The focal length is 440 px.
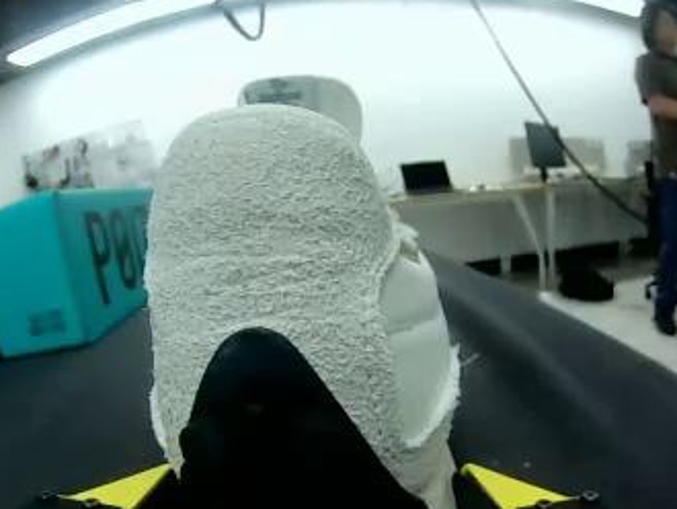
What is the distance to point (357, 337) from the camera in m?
0.08

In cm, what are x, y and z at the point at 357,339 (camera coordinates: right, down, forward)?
(0.4, 1.6, 8.2)

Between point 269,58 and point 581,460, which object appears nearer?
point 581,460

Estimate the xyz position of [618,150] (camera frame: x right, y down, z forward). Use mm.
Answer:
(2625, -1066, 3402)

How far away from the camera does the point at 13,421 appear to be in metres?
0.21

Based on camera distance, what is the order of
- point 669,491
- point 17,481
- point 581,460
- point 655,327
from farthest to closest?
point 655,327 → point 17,481 → point 581,460 → point 669,491

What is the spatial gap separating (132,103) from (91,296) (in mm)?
3172

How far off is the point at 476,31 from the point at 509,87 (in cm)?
54.0

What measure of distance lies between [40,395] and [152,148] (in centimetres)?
303.8

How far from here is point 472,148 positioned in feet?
10.72

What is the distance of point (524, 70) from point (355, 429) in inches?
153.43

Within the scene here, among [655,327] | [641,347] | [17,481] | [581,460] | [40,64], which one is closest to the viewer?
[581,460]

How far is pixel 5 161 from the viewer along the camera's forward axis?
2880 millimetres

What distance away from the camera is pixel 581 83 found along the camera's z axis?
3.30 m

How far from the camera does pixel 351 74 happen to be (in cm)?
312.2

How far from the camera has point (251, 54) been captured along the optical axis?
3.03 metres

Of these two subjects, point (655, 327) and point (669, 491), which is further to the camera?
point (655, 327)

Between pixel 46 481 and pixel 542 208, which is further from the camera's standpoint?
pixel 542 208

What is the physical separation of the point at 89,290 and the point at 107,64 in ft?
11.15

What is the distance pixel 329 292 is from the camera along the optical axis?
0.275 feet

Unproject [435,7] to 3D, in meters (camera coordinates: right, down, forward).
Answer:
(0.809, -2.072, 3.118)

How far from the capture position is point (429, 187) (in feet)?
9.76

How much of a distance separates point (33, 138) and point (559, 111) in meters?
4.45
